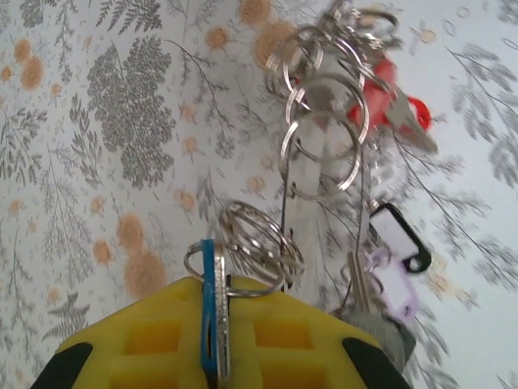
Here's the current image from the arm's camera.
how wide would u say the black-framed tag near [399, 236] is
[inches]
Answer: 0.7
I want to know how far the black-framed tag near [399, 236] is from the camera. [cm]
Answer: 23.1
